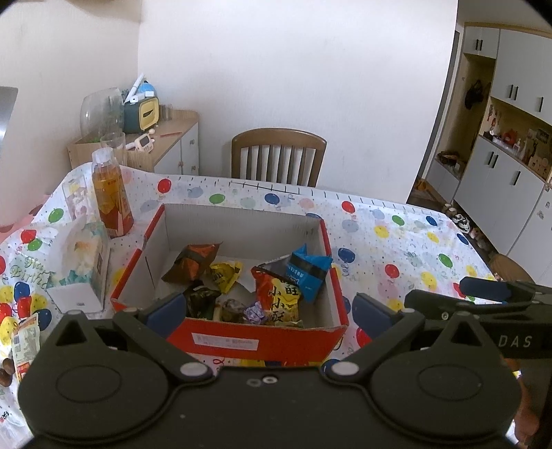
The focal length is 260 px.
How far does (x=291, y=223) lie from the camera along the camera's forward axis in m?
0.426

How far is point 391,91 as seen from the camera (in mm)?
1042

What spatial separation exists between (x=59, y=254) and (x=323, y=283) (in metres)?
0.386

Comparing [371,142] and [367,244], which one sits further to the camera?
[371,142]

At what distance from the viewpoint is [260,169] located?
3.818 ft

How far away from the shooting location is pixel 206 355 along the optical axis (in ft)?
1.036

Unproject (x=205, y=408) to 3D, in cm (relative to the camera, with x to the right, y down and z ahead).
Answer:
(-1.5, 3.9, 4.7)

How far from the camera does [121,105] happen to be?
771 millimetres

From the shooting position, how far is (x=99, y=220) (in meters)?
0.448

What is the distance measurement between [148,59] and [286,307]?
4.217 feet

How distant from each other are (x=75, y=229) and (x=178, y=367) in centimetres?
40.8

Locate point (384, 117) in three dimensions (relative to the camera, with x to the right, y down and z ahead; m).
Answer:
(0.583, -0.609, 1.135)

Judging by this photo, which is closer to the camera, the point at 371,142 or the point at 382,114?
the point at 382,114

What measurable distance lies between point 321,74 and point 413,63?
0.503 meters

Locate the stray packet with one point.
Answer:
(24, 342)

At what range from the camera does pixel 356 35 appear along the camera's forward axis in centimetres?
88.0

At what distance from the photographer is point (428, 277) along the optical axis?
1.599ft

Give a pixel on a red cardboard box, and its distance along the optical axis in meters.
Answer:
[262,340], 0.277 meters

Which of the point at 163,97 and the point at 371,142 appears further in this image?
the point at 371,142
